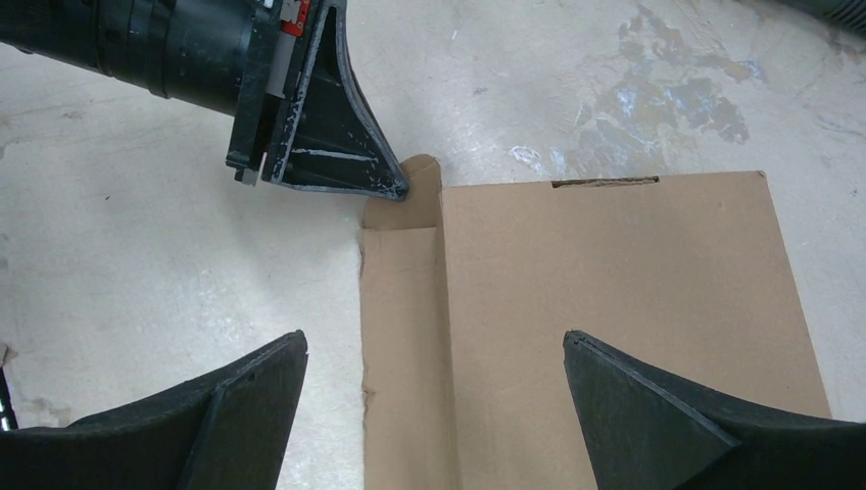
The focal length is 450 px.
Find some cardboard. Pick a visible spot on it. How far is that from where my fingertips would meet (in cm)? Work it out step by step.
Where the fingertips would meet: pixel (435, 330), depth ≈ 14.8 cm
Cardboard: pixel (641, 260), depth ≈ 23.0 cm
Ahead = object depth − fingertip depth = 23.0 − 14.8 = 8.2 cm
Right of the fingertips ≈ 10.6 cm
Down from the fingertips ≈ -2.1 cm
Straight-line distance = √(ahead² + right² + down²) = √(8.2² + 10.6² + (-2.1)²) = 13.6 cm
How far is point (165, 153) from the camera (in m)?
0.320
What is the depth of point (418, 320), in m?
0.286
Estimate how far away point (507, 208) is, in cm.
23.8
